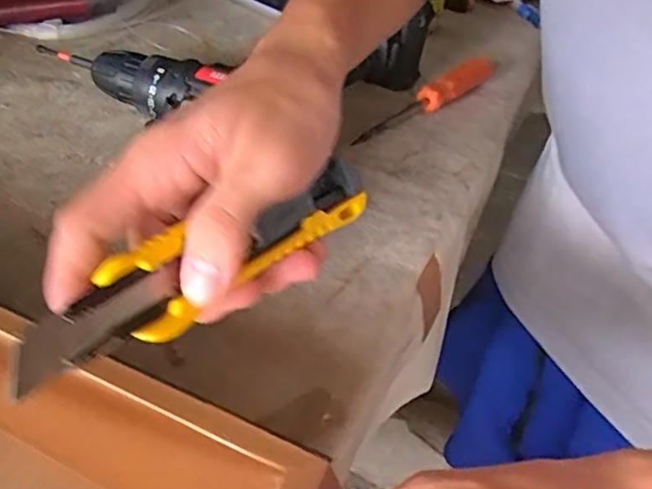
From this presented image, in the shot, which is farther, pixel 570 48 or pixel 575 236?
pixel 575 236

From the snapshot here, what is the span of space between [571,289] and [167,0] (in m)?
0.452

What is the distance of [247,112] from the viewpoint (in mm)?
207

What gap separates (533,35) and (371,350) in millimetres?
450

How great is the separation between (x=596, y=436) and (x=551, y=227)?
0.156 metres

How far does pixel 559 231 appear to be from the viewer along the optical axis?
0.477m

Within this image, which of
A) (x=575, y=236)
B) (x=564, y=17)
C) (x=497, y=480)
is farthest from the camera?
(x=575, y=236)

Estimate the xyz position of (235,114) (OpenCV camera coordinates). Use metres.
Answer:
(-0.031, -0.045, 0.206)

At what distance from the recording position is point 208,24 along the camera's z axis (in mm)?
591

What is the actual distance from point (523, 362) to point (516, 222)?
0.372 ft

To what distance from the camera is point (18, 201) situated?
34.9cm

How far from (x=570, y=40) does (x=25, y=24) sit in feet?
1.463

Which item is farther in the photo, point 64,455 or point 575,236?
point 575,236

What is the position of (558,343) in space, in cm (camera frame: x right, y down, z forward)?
(15.5, 6.6, 47.0)

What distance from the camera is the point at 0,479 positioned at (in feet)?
0.737

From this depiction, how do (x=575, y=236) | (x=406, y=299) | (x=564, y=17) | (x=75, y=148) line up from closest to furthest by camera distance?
(x=564, y=17) < (x=406, y=299) < (x=75, y=148) < (x=575, y=236)

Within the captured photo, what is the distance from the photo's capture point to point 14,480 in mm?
226

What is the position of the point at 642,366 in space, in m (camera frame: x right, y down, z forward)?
(0.189, 0.072, 0.429)

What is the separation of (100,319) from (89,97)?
1.031 feet

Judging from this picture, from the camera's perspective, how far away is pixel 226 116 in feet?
0.676

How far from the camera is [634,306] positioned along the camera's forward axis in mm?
436

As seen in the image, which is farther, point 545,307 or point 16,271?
point 545,307

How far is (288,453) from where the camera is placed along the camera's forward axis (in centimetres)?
24.0
